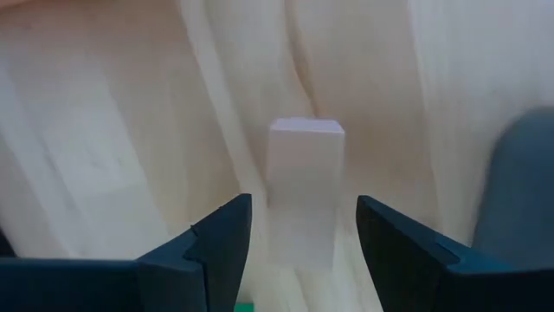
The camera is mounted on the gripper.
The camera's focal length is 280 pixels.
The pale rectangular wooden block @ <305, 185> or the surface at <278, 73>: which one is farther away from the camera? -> The surface at <278, 73>.
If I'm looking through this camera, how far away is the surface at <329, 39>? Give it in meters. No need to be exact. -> Approx. 0.14 meters.
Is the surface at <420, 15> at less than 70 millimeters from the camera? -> No.
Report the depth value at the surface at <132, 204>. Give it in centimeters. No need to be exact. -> Approx. 18 centimeters.
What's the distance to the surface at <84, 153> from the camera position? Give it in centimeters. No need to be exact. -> Approx. 17 centimeters.
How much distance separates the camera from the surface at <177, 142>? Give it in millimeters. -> Approx. 161 millimeters.
